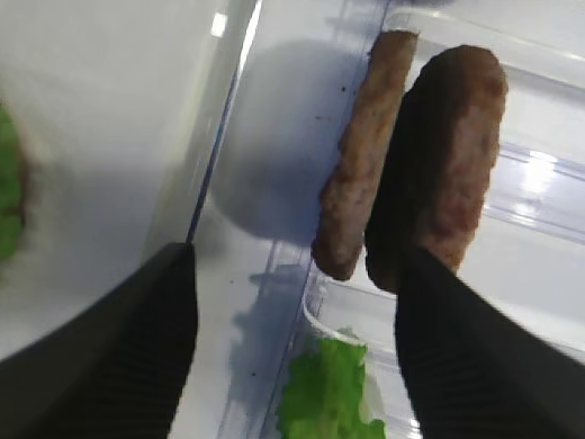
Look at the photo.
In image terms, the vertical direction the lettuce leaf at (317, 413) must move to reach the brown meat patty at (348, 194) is up.
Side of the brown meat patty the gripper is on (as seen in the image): left
